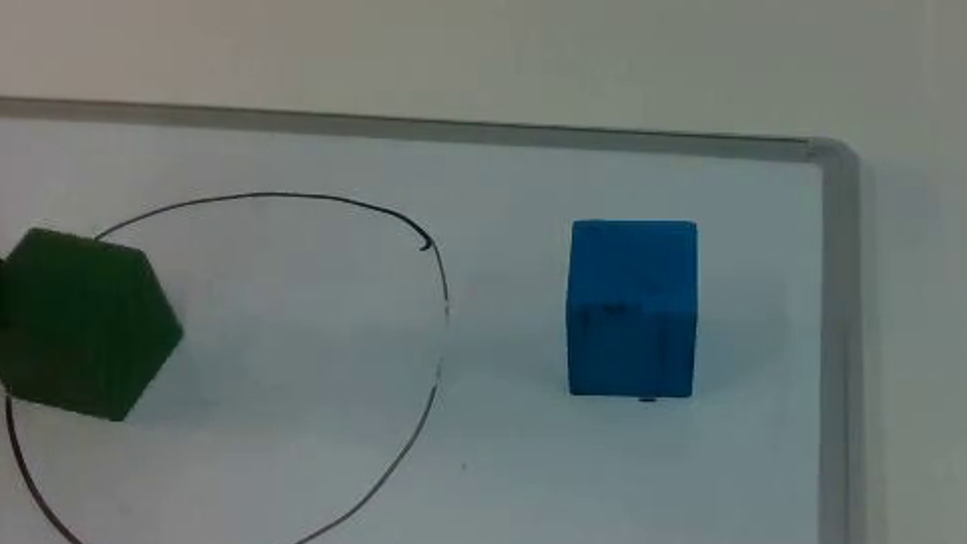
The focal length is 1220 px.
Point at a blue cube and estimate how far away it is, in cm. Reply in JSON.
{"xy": [632, 310], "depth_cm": 45.3}
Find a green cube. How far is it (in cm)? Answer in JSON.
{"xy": [83, 324], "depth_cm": 45.1}
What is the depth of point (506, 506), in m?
0.458
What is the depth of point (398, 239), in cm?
55.5
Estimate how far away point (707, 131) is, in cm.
61.0
